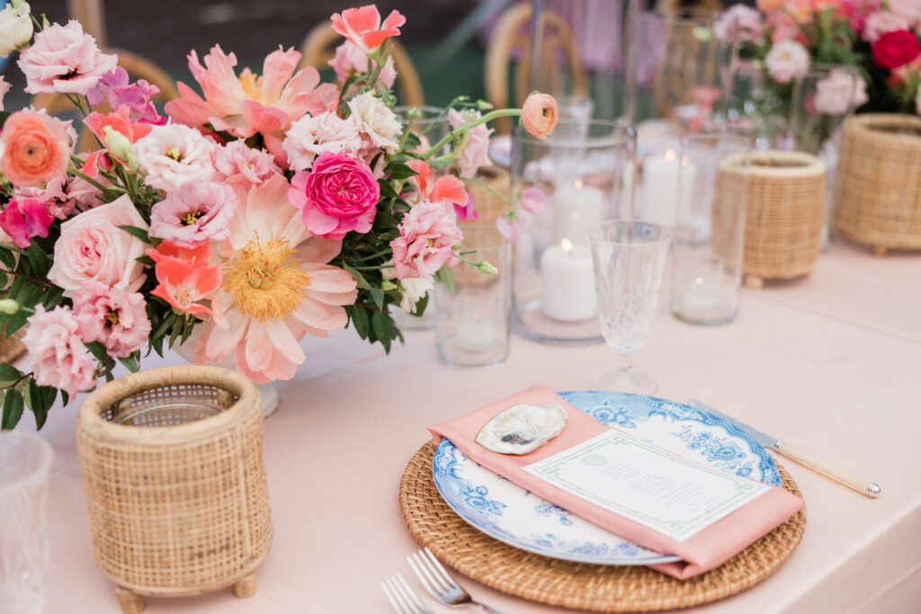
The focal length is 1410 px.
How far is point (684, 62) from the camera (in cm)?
215.5
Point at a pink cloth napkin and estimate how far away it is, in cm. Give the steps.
Position in the image: (621, 527)
Opposite edges: (431, 427), (749, 543)
Apparent size = √((749 - 431)² + (543 - 427)²) = 338 px
Actual size ≈ 25.9 cm
Depth = focal length · actual size / apparent size = 1410 · 25.9 / 338 = 108.0 cm
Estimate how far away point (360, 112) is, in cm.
122.2
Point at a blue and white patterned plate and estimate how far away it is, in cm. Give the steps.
Position in the image: (567, 528)
Opposite edges: (460, 513), (753, 439)
Apparent size = √((753 - 460)² + (513 - 439)²) = 302 px
Actual size ≈ 24.3 cm
Depth = focal length · actual size / apparent size = 1410 · 24.3 / 302 = 113.5 cm
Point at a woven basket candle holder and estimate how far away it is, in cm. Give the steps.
Position in the image: (782, 216)
Opposite edges: (773, 278), (791, 152)
Apparent size = √((791 - 773)² + (278 - 152)²) = 127 px
Actual size ≈ 15.0 cm
Depth = focal length · actual size / apparent size = 1410 · 15.0 / 127 = 166.5 cm
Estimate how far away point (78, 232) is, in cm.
112.2
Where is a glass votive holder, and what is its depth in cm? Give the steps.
Position in the image: (566, 222)
Opposite edges: (545, 342), (587, 120)
Apparent size = √((587 - 545)² + (342 - 120)²) = 226 px
Actual size ≈ 25.8 cm
Depth = focal length · actual size / apparent size = 1410 · 25.8 / 226 = 161.0 cm
